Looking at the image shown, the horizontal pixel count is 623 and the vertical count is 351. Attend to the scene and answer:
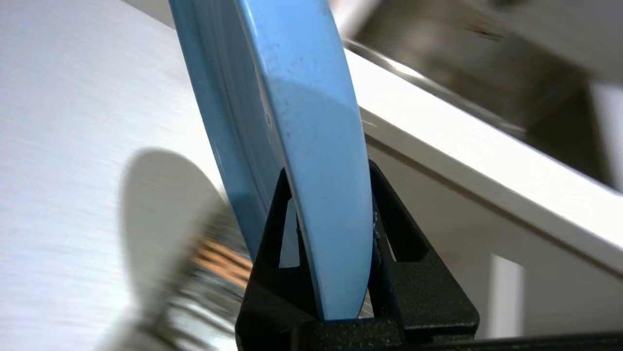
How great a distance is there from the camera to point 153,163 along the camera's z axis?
0.323m

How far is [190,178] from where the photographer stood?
0.323m
